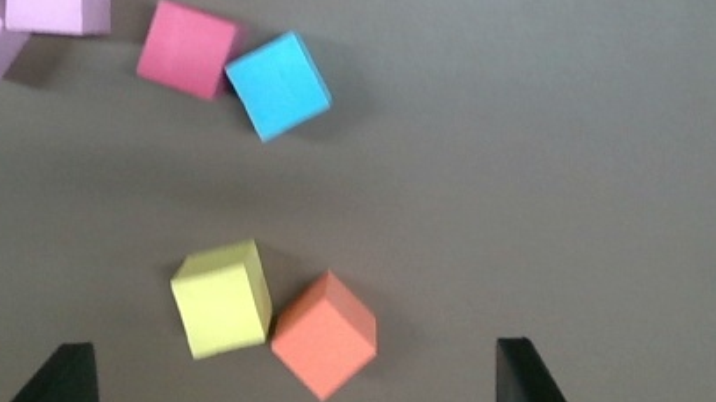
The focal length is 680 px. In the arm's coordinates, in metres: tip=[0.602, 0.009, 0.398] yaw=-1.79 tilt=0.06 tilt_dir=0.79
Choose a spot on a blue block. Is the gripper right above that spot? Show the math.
Blue block: pixel (281, 90)
Where the gripper would land: (349, 131)
Gap right in the image ≈ -0.049 m
Gap up in the image ≈ 0.038 m
Image right, in the arm's axes = (cos(yaw), sin(yaw)) = (cos(-1.79), sin(-1.79)) = (-0.217, -0.976)
Image up, in the arm's axes = (-sin(yaw), cos(yaw)) = (0.976, -0.217)
Move = gap right * image right + gap up * image up = -0.049 * (-0.217, -0.976) + 0.038 * (0.976, -0.217) = (0.048, 0.040) m
Goal = tip + move = (0.602, 0.009) + (0.048, 0.040) = (0.650, 0.049) m
Distance to move = sqrt(0.048^2 + 0.040^2) = 0.062 m
Lined up (within 0.02 m)? 0.062 >= 0.02, so no
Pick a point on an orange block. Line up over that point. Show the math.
Orange block: pixel (325, 339)
Where the gripper would land: (349, 131)
Gap right in the image ≈ -0.019 m
Gap up in the image ≈ -0.155 m
Image right, in the arm's axes = (cos(yaw), sin(yaw)) = (cos(-1.79), sin(-1.79)) = (-0.217, -0.976)
Image up, in the arm's axes = (-sin(yaw), cos(yaw)) = (0.976, -0.217)
Move = gap right * image right + gap up * image up = -0.019 * (-0.217, -0.976) + (-0.155) * (0.976, -0.217) = (-0.147, 0.052) m
Goal = tip + move = (0.602, 0.009) + (-0.147, 0.052) = (0.455, 0.061) m
Distance to move = sqrt((-0.147)^2 + 0.052^2) = 0.156 m
Lined up to begin with (within 0.02 m)? 0.156 >= 0.02, so no
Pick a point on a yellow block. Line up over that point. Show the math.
Yellow block: pixel (220, 287)
Where the gripper would land: (349, 131)
Gap right in the image ≈ -0.099 m
Gap up in the image ≈ -0.111 m
Image right, in the arm's axes = (cos(yaw), sin(yaw)) = (cos(-1.79), sin(-1.79)) = (-0.217, -0.976)
Image up, in the arm's axes = (-sin(yaw), cos(yaw)) = (0.976, -0.217)
Move = gap right * image right + gap up * image up = -0.099 * (-0.217, -0.976) + (-0.111) * (0.976, -0.217) = (-0.087, 0.121) m
Goal = tip + move = (0.602, 0.009) + (-0.087, 0.121) = (0.515, 0.130) m
Distance to move = sqrt((-0.087)^2 + 0.121^2) = 0.149 m
Lined up to begin with (within 0.02 m)? 0.149 >= 0.02, so no
